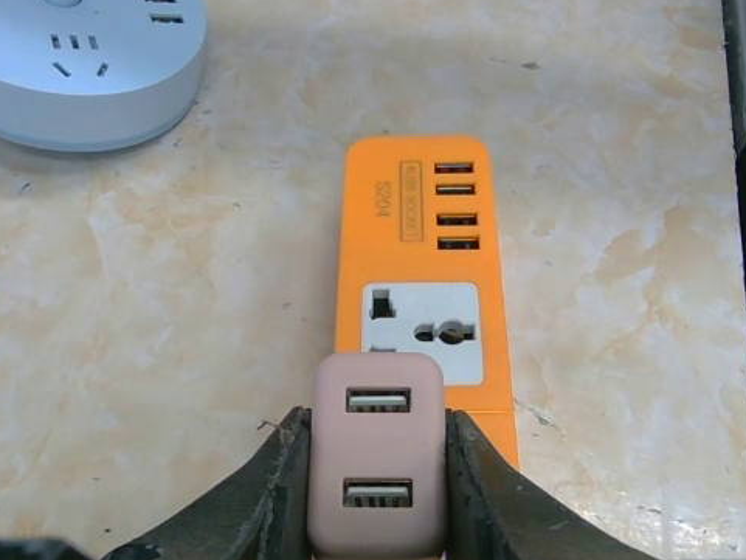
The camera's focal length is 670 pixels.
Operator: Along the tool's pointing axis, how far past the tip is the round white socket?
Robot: about 148 millimetres
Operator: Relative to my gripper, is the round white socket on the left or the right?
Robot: left
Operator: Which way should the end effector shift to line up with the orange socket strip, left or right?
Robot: right
